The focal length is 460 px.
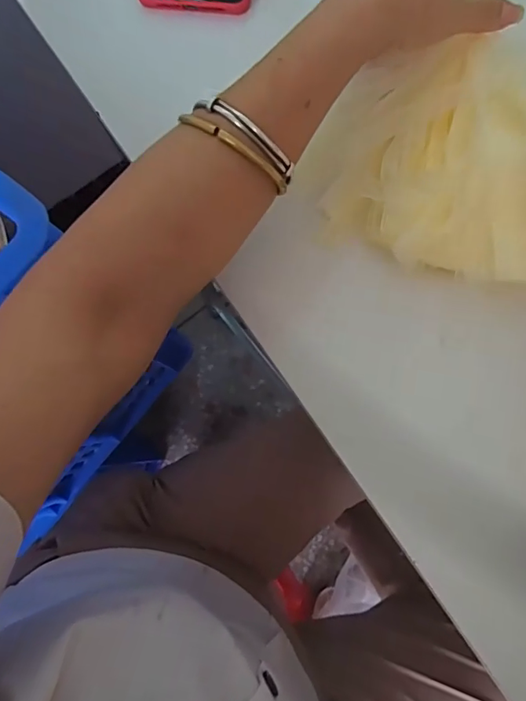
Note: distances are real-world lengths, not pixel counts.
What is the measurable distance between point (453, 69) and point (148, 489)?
0.417 meters

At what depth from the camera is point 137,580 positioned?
1.231ft

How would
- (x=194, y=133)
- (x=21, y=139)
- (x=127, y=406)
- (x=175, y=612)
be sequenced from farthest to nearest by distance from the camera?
1. (x=21, y=139)
2. (x=127, y=406)
3. (x=175, y=612)
4. (x=194, y=133)

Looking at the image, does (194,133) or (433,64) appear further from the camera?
(433,64)

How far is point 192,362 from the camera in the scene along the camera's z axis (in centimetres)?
104.3

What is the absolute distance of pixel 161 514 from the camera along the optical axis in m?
0.436

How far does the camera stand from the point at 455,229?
247 millimetres

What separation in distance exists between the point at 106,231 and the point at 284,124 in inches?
3.87

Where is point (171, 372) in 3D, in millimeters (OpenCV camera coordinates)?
(-122, 25, 613)

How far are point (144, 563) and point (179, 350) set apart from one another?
0.925 ft

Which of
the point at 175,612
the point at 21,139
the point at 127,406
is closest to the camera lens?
the point at 175,612

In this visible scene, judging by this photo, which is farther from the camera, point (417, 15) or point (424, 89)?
point (424, 89)

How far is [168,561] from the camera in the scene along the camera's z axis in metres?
0.389

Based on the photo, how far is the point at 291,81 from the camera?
0.203 meters

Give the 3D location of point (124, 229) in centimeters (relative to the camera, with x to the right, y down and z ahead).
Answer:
(-6.0, -5.4, 19.5)

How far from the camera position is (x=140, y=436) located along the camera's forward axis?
0.979 metres

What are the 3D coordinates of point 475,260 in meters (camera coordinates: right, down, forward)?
(0.120, -0.053, 0.251)

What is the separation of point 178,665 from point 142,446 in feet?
2.650

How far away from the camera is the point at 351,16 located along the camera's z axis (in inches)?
7.75

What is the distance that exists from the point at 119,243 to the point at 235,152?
66mm

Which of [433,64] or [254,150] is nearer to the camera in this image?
[254,150]

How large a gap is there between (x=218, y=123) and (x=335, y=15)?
7.8cm

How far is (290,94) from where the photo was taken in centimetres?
20.5
